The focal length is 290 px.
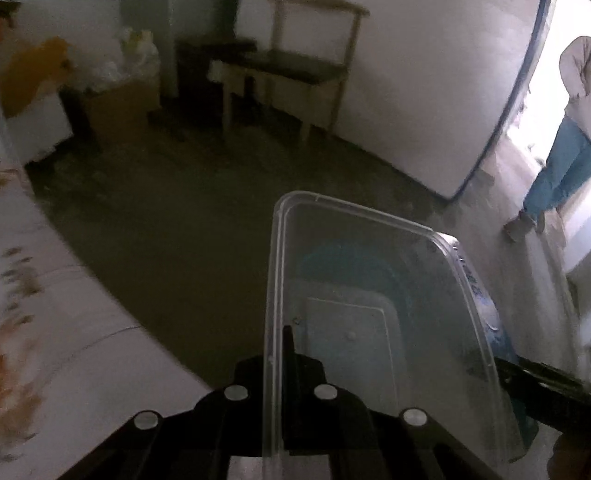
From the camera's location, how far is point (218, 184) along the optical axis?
96.1 centimetres

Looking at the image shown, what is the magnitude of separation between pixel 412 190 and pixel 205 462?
1.239 meters

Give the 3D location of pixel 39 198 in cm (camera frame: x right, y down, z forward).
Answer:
(-103.1, -20.7, 79.7)

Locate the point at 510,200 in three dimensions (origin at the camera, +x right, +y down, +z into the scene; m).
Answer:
(1.299, -0.272, 1.344)

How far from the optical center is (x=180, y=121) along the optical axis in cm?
126.8

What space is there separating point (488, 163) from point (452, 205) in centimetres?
92.1

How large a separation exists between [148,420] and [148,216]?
877mm

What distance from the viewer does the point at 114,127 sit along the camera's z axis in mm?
1054

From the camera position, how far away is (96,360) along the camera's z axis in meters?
0.142

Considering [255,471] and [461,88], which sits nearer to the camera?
[255,471]

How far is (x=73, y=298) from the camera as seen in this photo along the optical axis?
0.559ft

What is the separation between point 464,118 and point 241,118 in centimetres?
104.1

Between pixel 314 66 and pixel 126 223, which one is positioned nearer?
pixel 126 223

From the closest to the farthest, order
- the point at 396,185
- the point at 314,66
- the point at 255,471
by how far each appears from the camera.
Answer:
1. the point at 255,471
2. the point at 314,66
3. the point at 396,185

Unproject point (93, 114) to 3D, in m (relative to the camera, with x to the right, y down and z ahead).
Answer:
(-0.870, -0.587, 0.931)

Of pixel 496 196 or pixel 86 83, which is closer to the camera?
pixel 86 83

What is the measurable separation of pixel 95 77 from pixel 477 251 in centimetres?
181.8

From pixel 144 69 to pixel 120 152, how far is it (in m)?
0.538

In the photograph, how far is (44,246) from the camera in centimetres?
19.9

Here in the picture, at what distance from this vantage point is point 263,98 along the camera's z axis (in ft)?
4.359

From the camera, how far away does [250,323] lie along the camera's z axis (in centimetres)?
63.9

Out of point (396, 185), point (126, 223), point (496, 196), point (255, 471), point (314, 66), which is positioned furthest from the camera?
point (496, 196)

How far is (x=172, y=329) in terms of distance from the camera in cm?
59.1
